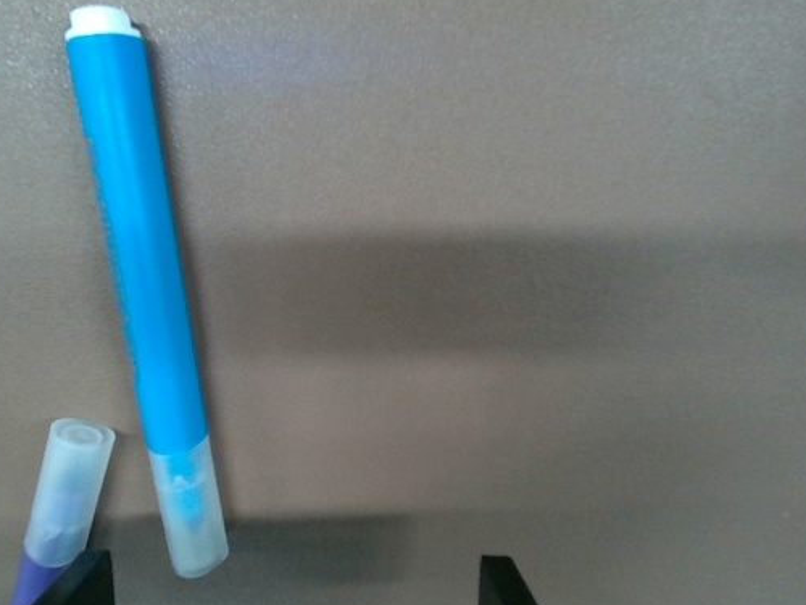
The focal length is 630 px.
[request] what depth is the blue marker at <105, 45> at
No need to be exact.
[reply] 12 cm, roughly.
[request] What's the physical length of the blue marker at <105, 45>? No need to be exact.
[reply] 13 cm, roughly.
